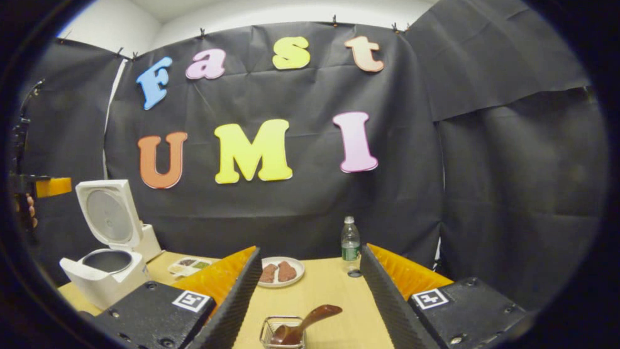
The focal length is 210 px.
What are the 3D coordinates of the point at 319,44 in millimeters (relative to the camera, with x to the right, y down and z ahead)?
(55, -806, 893)

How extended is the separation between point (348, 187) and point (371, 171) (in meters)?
0.136

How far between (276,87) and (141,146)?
78.1 cm

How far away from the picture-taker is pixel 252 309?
16.37 inches

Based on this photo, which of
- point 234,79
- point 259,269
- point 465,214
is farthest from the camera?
point 234,79

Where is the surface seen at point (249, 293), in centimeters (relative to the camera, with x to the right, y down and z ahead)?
(-3.9, 9.0, 10.7)

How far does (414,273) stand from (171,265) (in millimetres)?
910

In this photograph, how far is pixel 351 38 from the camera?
902 millimetres

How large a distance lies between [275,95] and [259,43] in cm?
40.4

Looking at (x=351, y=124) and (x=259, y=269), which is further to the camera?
(x=351, y=124)

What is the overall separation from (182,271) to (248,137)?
71.2cm

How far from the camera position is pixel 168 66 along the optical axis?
30.75 inches

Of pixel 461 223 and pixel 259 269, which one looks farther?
pixel 461 223

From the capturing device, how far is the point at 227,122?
0.866 m

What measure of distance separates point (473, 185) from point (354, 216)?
0.567 m

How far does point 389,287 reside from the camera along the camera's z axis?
8.7cm

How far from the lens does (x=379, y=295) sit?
9.8 centimetres

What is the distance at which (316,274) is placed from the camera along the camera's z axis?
2.054 feet

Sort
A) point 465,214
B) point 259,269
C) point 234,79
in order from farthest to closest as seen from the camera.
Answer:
point 234,79 → point 465,214 → point 259,269

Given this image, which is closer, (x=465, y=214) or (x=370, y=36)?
(x=465, y=214)

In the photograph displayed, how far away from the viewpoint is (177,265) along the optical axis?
1.996ft

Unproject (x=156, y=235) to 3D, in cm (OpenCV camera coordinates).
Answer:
(-75.3, 34.6, 73.8)

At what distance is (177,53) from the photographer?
787mm
